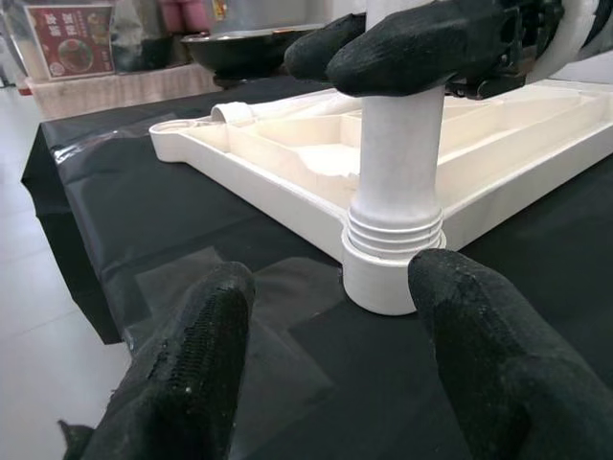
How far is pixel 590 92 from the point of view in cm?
41.6

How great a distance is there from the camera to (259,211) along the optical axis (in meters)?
0.32

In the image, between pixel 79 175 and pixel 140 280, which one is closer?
pixel 140 280

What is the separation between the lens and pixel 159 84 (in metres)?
1.09

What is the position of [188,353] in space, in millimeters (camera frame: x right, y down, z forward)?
(-20, 20, 66)

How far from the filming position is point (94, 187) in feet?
1.26

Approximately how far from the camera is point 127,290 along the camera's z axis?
0.807 feet

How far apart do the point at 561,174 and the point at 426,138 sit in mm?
203

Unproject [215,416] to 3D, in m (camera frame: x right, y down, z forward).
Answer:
(-0.016, 0.031, 0.066)

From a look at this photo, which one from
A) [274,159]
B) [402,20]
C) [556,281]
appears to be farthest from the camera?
[274,159]

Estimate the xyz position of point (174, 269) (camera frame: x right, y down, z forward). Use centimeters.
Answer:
(-8.9, 2.4, 25.8)

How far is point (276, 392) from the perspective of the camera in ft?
0.57

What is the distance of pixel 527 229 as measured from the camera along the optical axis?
0.27 meters

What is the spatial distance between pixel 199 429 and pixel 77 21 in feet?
3.90

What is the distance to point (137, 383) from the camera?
62 millimetres

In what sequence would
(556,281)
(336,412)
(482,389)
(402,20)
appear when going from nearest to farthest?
(482,389), (402,20), (336,412), (556,281)

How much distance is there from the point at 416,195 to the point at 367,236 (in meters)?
0.03

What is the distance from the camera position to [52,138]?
0.53 metres

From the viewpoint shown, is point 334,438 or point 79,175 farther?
point 79,175

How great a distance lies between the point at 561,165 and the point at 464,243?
12.1 cm

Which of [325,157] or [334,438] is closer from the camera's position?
[334,438]

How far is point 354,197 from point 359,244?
0.02 metres

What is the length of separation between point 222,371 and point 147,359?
1.3 centimetres
